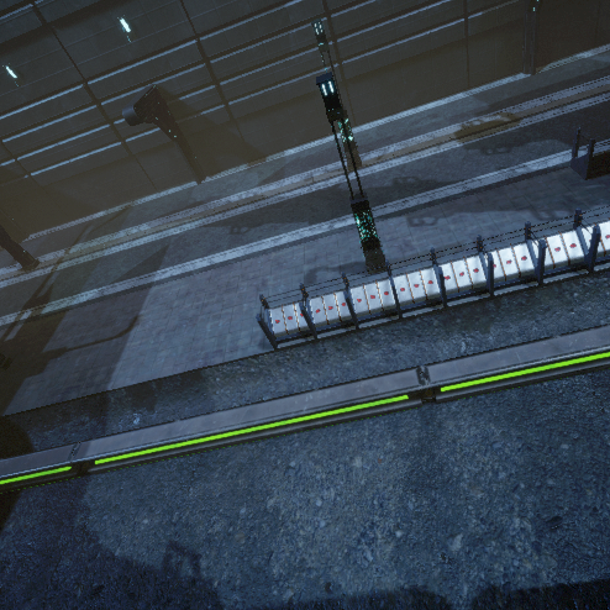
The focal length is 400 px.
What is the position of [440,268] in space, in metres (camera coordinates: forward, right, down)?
(9.45, 3.32, -0.88)

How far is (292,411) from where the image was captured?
9992 mm

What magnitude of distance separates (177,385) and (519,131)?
15868 millimetres

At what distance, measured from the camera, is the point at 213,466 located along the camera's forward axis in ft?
34.6

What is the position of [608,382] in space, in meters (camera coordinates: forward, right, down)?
(8.41, 6.89, 1.75)

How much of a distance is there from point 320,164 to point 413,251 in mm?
9062

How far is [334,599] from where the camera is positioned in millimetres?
7398

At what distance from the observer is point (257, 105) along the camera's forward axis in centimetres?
2067

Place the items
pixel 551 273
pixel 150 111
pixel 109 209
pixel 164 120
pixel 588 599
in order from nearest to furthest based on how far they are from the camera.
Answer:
pixel 588 599 → pixel 551 273 → pixel 150 111 → pixel 164 120 → pixel 109 209

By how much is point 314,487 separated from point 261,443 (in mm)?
2023

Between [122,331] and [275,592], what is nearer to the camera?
[275,592]

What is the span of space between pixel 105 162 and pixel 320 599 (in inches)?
915

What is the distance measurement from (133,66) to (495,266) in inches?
754

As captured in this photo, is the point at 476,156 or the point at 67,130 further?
the point at 67,130

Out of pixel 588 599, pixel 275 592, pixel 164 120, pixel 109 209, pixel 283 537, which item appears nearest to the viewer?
pixel 588 599

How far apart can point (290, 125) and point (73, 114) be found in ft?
35.8

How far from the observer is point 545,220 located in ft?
37.0

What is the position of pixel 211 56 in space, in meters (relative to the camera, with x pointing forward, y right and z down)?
(19.33, -4.28, -11.63)

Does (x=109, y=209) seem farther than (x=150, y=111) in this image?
Yes

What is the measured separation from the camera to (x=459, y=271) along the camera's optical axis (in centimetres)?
1019

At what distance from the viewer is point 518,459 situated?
795 cm

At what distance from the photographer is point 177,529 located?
9.61 m

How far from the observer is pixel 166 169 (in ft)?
76.2
